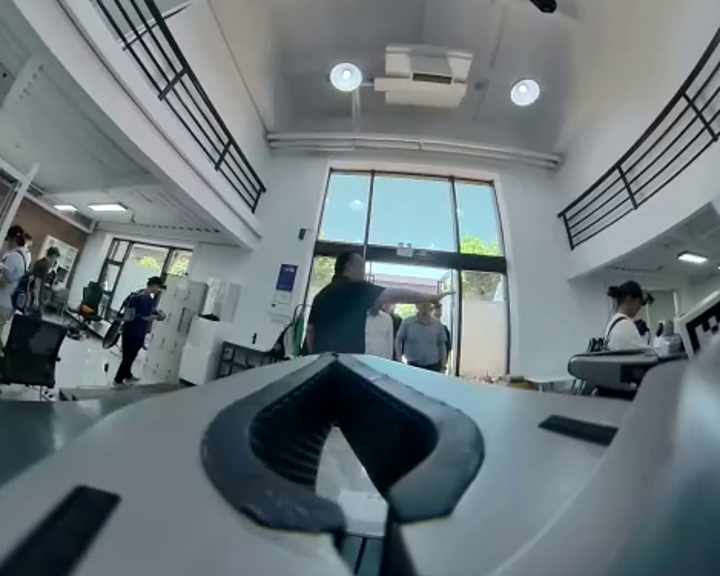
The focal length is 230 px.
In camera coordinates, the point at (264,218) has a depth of four hundred six centimetres.
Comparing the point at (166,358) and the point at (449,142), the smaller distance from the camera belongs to the point at (166,358).
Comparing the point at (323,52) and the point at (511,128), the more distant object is the point at (511,128).
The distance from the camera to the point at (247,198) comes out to three hundred seventy-three centimetres.
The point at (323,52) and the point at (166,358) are six hundred twenty-five centimetres apart.
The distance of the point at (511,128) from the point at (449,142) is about two hundred nine centimetres.
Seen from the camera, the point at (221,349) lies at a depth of three hundred thirty-five centimetres.
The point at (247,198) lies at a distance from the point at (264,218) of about fifty-one centimetres.
